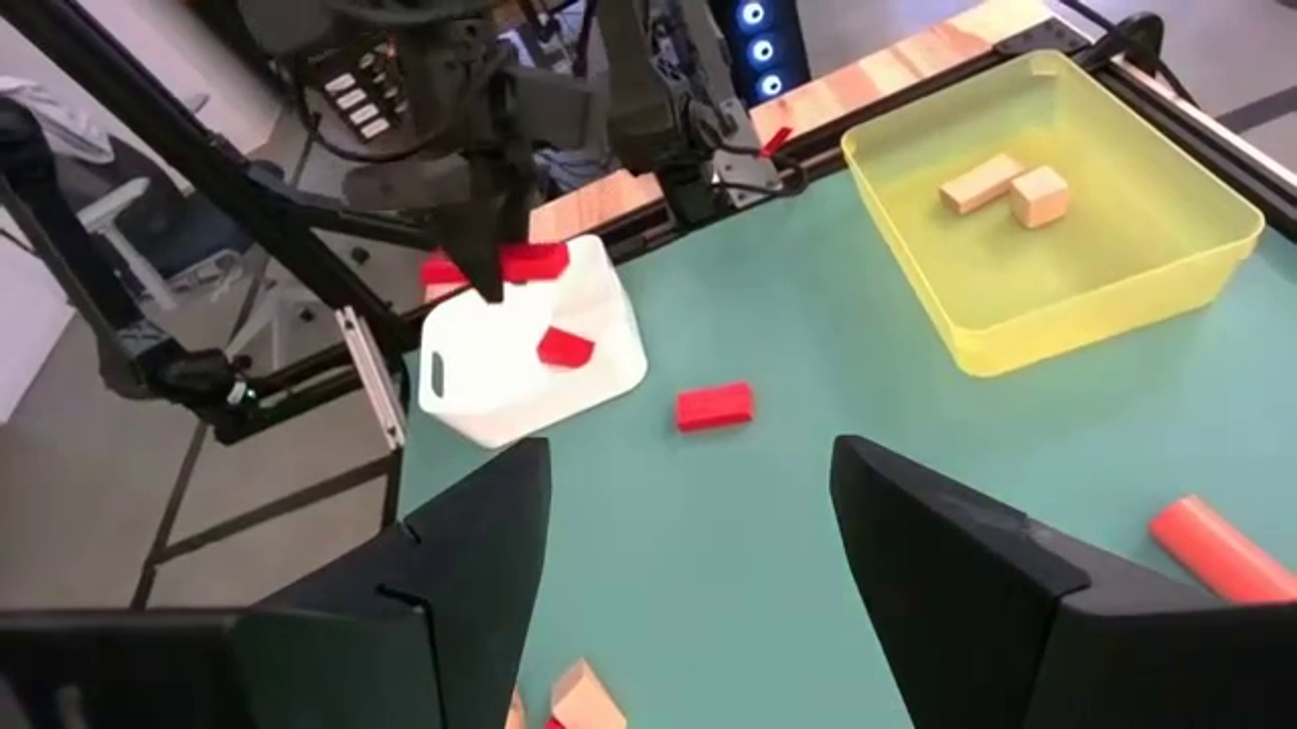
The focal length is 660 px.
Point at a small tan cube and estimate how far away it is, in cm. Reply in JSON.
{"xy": [1038, 195], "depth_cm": 50.5}
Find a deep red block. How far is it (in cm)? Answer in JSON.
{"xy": [718, 406], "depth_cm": 53.0}
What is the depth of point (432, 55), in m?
0.336
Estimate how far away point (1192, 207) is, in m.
0.443
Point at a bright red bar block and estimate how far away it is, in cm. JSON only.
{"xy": [1196, 535], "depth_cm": 34.4}
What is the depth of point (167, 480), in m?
2.338
